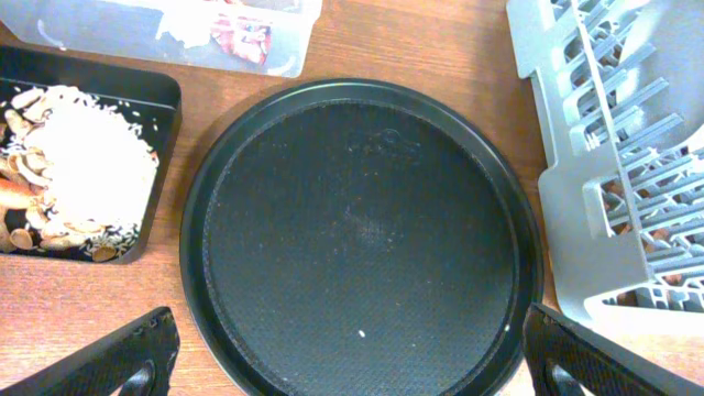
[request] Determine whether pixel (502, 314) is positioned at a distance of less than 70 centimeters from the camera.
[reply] yes
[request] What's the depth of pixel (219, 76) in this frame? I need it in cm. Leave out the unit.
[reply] 40.1
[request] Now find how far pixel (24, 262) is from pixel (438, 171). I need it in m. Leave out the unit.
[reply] 0.399
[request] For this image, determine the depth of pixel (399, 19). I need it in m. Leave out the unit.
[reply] 0.499
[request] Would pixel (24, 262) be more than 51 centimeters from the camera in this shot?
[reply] no
